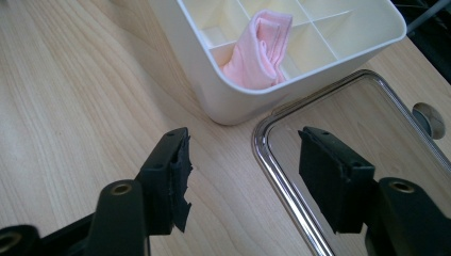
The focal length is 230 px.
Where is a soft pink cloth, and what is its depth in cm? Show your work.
Location: (251, 69)
Edge pixels: (235, 46), (284, 52)
Span in the image = √((284 - 235)² + (52 - 46)²) = 49 px
Physical span ≈ 4.1 cm
Distance = focal length × physical span / span in the image = 230 × 4.1 / 49 = 19.2 cm
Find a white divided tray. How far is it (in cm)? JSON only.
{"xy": [344, 29], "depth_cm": 25.6}
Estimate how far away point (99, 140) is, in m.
0.187
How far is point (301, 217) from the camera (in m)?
0.202
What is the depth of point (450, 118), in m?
0.298
